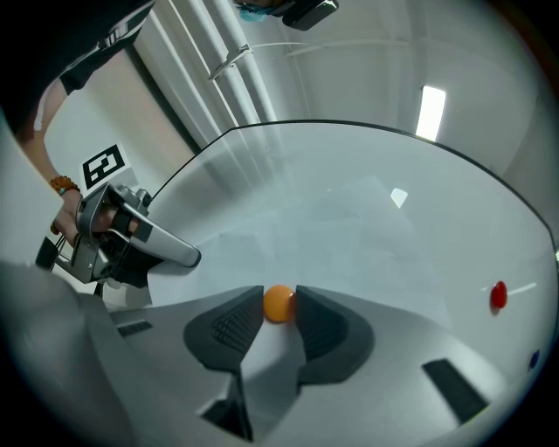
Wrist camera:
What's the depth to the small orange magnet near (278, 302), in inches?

about 4.1 in

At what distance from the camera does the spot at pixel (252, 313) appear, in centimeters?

about 9.0 cm

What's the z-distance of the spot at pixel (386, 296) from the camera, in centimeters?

about 8.0 cm

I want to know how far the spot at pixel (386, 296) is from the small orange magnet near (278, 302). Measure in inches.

about 3.6 in

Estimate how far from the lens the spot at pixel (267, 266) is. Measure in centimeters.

about 12.8 cm

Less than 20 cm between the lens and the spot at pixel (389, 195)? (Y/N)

Y

